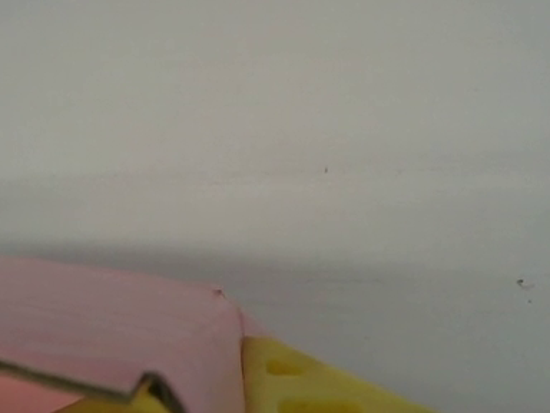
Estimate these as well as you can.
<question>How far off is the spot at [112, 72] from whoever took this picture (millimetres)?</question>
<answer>approx. 342 mm</answer>
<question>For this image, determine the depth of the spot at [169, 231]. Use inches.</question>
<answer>approx. 9.9 in</answer>
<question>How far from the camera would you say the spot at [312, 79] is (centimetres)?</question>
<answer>approx. 31.4 cm</answer>
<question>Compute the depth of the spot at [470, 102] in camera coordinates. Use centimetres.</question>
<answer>approx. 28.6 cm</answer>
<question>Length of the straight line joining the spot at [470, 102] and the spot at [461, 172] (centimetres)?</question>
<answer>approx. 5.0 cm</answer>
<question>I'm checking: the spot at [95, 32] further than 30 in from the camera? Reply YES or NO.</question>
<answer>NO</answer>
